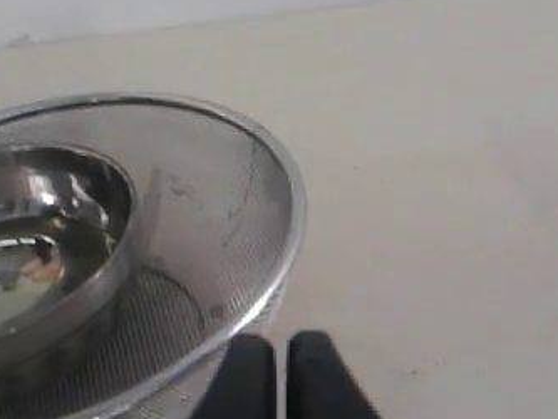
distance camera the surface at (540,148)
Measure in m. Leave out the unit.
0.477

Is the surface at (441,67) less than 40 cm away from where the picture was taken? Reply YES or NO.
NO

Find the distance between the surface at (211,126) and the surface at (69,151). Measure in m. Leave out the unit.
0.068

